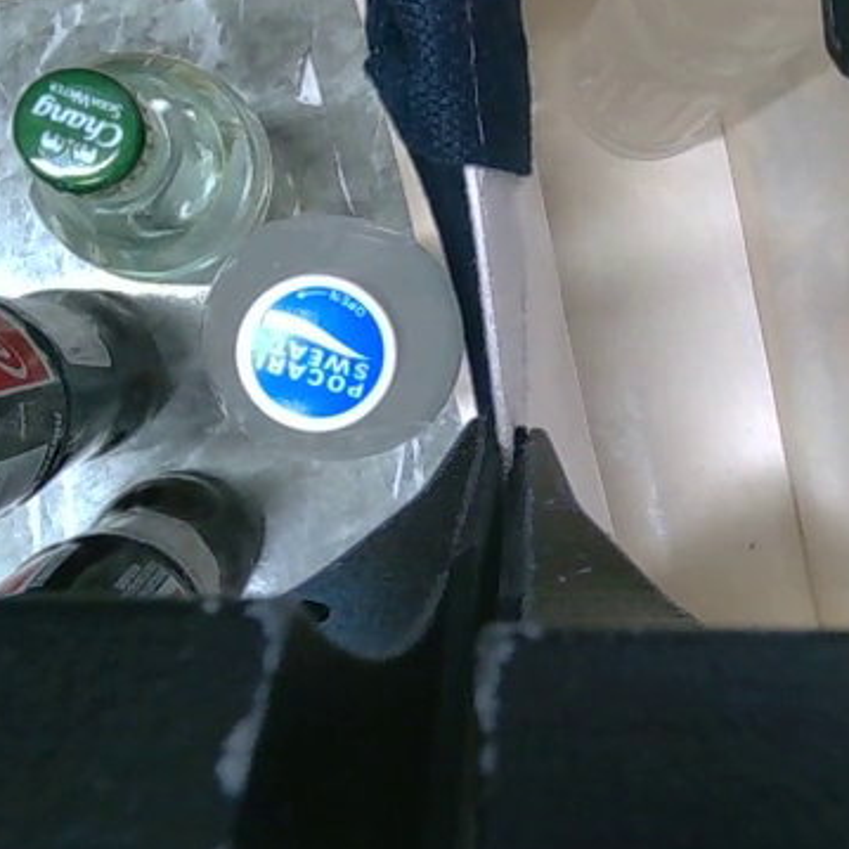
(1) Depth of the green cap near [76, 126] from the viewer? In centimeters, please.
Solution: approximately 19.8 cm
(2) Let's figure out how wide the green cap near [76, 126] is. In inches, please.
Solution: approximately 1.0 in
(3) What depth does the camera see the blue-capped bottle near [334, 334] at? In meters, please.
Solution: approximately 0.171 m
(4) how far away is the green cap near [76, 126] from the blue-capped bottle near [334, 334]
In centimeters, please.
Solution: approximately 8.1 cm
